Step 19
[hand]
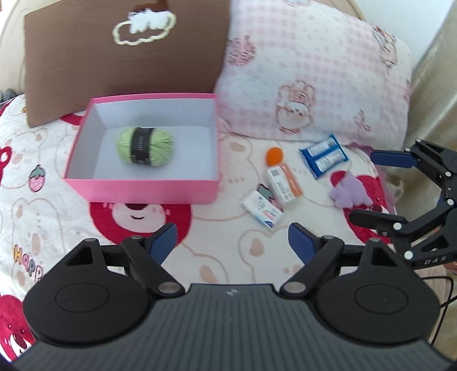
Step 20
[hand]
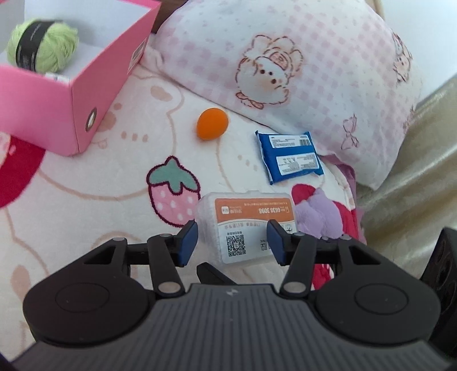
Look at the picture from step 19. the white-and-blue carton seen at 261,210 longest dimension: 7.8cm
